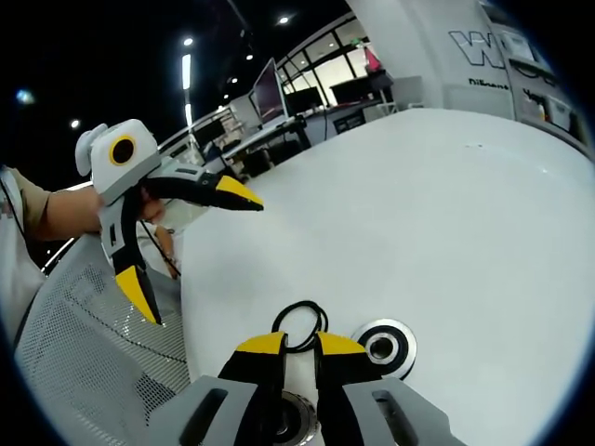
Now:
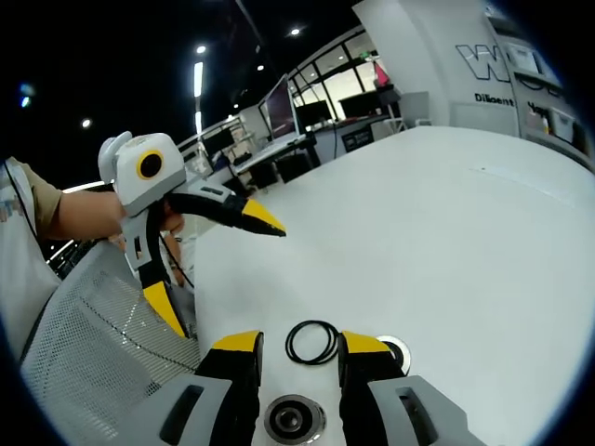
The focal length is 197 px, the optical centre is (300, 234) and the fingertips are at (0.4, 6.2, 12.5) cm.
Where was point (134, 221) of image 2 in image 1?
[110, 210]
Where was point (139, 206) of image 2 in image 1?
[115, 194]
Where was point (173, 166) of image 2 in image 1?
[146, 150]
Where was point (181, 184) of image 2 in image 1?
[156, 168]
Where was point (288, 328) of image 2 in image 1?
[275, 313]
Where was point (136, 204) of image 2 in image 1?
[111, 192]
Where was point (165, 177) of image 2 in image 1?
[139, 162]
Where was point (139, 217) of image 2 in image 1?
[115, 205]
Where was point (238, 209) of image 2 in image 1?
[212, 186]
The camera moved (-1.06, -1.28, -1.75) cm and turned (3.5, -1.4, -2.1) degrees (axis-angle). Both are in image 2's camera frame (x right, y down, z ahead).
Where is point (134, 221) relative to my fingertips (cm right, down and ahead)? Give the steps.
In image 1: (110, 210)
Lens distortion: too large to triangulate
Depth by eye ≈ 14.3 cm
Right of the camera ≈ -16.4 cm
Down from the camera ≈ -1.3 cm
From the fingertips = (right, down, depth) - fingertips = (-16.4, -1.3, 14.3) - (0.4, 6.2, 12.5) = (-16.8, -7.5, 1.8) cm
Between the fingers? no
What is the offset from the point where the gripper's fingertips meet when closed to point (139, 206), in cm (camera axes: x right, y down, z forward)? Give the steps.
In image 1: (115, 194)
Lens distortion: too large to triangulate
Depth by eye ≈ 14.4 cm
Right of the camera ≈ -15.7 cm
Down from the camera ≈ -2.8 cm
From the fingertips = (right, down, depth) - fingertips = (-15.7, -2.8, 14.4) - (0.4, 6.2, 12.5) = (-16.1, -9.0, 1.9) cm
Between the fingers? no
